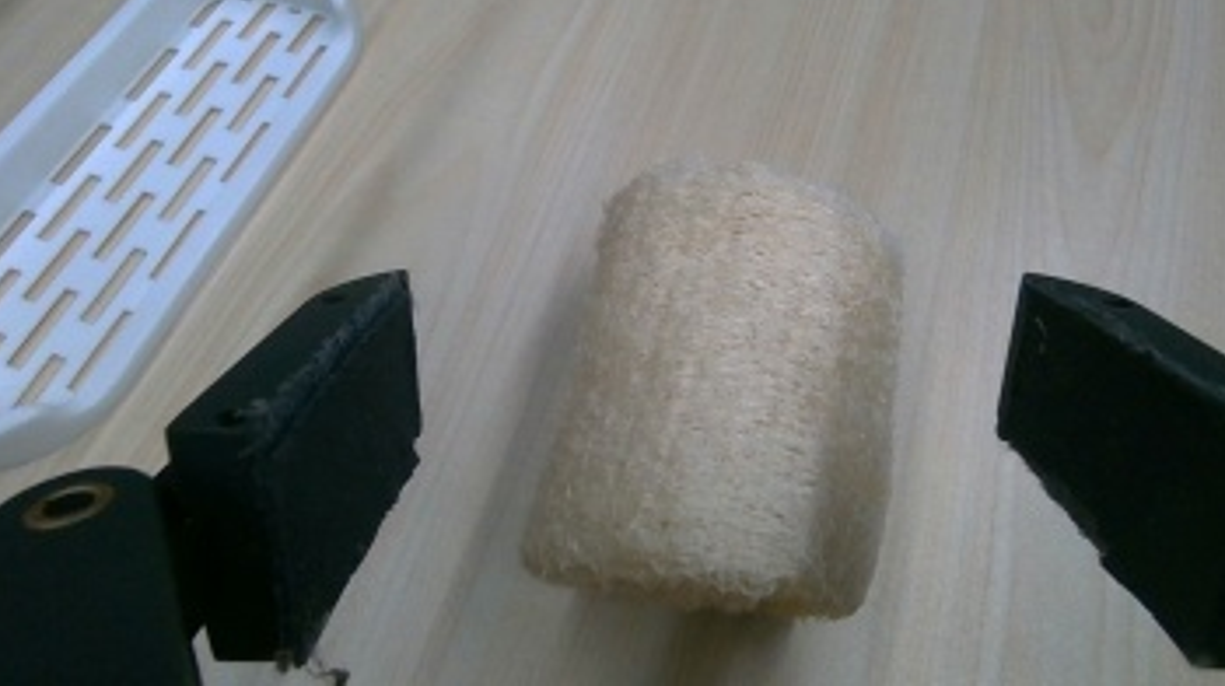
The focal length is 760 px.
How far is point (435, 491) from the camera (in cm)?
17.2
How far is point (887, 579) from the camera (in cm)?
16.4
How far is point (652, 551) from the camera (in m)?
0.109
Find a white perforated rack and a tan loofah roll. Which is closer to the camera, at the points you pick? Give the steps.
White perforated rack: at (96, 215), depth: about 20.5 cm
Tan loofah roll: at (719, 386), depth: about 12.2 cm
Comparison: 12.2 < 20.5
Closer: tan loofah roll
